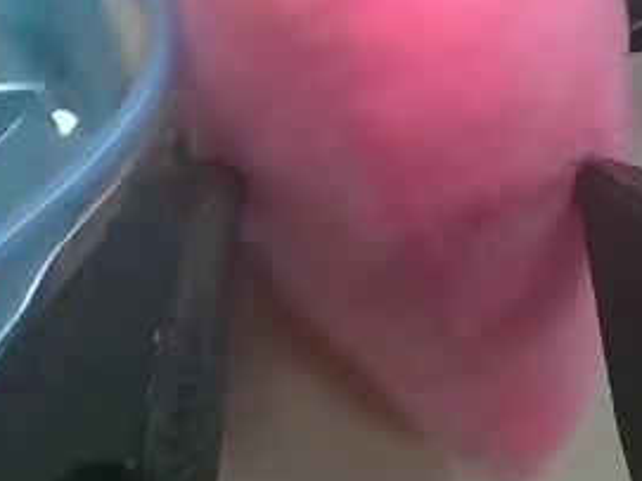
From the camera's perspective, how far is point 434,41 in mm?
86

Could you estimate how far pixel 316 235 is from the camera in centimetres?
10.0

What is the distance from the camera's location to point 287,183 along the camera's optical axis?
0.314 feet

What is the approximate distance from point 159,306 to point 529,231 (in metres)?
0.045

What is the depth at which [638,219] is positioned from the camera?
8.3 cm

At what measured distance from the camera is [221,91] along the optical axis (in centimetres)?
9.7

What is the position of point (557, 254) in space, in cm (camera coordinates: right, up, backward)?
(2.6, -0.1, -10.4)

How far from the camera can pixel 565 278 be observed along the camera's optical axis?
4.24 inches

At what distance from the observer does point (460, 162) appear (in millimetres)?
90

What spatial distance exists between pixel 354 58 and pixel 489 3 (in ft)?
0.049

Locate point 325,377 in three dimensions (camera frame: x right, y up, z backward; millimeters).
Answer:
(1, -16, -110)

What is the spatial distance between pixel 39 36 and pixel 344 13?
0.147ft

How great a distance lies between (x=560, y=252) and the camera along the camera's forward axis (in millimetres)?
104

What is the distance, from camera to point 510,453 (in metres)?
0.118

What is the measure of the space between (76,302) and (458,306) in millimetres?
46

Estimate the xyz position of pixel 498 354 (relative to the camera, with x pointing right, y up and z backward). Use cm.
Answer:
(2.1, -1.3, -11.3)
